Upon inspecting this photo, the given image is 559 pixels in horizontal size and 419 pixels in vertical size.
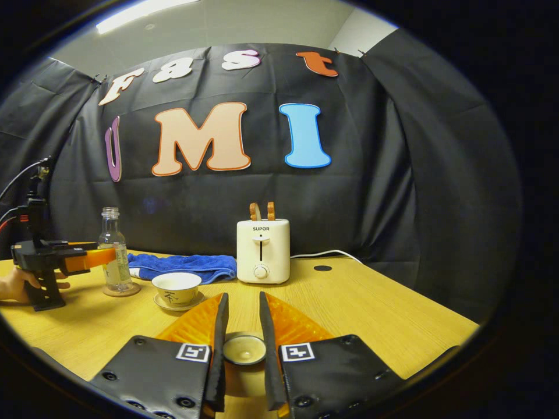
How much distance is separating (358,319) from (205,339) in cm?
26.1

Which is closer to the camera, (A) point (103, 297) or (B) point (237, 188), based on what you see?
(A) point (103, 297)

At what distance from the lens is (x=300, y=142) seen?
2.049 feet

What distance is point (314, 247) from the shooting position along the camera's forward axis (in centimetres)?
65.3

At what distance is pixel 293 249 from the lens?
65.4cm

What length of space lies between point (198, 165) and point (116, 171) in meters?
0.391

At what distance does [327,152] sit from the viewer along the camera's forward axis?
62.4 cm

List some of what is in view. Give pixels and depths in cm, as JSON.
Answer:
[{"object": "blue towel", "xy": [184, 266], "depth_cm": 43.4}, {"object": "wooden table", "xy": [368, 315], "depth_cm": 23.3}, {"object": "cream teacup lid", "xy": [244, 348], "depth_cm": 7.2}, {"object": "white toaster", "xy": [263, 251], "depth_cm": 40.2}, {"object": "open white teacup", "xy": [174, 288], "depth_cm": 23.6}]

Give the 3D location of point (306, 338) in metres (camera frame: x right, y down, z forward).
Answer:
(0.017, 0.072, 0.071)

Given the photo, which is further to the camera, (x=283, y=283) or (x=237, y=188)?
(x=237, y=188)

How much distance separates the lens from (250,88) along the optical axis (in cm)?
61.6

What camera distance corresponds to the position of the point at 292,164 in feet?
2.056

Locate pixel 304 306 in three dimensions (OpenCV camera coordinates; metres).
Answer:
(0.053, 0.198, 0.294)

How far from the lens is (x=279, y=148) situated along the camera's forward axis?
626mm

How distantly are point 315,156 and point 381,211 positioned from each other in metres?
0.327

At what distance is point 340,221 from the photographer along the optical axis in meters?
0.636

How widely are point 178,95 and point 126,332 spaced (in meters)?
0.937

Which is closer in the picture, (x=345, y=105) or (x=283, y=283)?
(x=283, y=283)
